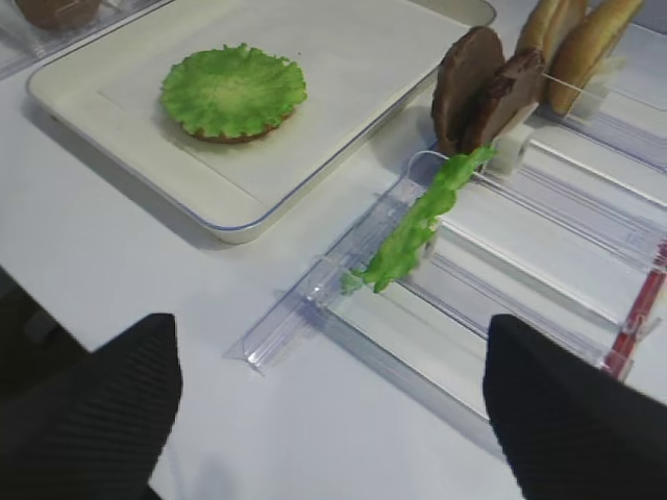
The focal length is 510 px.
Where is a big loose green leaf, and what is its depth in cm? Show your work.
Pixel: (417, 223)
Opposite edges: (368, 285), (491, 146)
Size in pixels = sqrt((491 - 368)^2 + (285 - 146)^2) = 186 px
Real size: about 9.5 cm
Depth = focal length * real size / size in pixels = 510 * 9.5 / 186 = 26.0 cm
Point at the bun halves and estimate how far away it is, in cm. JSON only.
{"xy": [578, 35], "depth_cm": 37.4}
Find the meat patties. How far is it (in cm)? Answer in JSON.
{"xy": [485, 88], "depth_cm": 32.8}
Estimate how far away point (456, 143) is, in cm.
36.1
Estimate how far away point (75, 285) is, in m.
0.326
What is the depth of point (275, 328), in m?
0.311
